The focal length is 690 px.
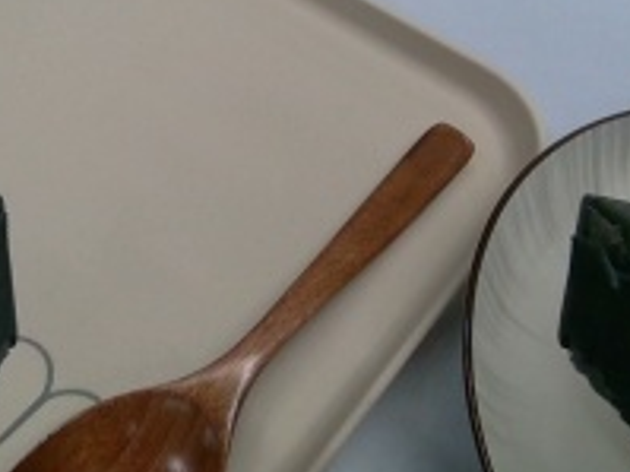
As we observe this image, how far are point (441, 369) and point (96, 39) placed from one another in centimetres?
15.7

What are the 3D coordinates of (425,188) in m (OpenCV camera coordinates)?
(0.032, -0.015, 0.211)

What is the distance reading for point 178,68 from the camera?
0.756 ft

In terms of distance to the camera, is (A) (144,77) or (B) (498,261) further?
(A) (144,77)

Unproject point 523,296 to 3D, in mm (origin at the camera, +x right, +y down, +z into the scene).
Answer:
(53, 15, 185)

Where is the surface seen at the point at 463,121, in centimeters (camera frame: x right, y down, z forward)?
(4.9, -3.8, 23.4)

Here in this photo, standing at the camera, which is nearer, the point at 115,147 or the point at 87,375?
the point at 87,375

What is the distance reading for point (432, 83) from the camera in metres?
0.24

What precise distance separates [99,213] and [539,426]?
0.13 m

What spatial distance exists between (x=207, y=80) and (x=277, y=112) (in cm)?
2.7

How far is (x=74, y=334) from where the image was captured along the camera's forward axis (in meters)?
0.18

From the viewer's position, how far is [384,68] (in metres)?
0.24

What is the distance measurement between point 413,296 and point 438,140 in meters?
0.05

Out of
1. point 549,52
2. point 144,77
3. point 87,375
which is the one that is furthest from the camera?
point 549,52

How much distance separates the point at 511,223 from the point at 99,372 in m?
0.11

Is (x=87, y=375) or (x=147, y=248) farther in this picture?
(x=147, y=248)

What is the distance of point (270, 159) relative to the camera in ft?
0.71

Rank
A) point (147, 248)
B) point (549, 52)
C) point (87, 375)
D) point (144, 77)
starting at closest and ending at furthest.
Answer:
point (87, 375) → point (147, 248) → point (144, 77) → point (549, 52)

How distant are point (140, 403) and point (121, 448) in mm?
11

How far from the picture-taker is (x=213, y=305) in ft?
0.61

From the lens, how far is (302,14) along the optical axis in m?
0.25

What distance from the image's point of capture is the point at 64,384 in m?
0.17

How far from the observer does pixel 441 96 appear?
23.8 centimetres
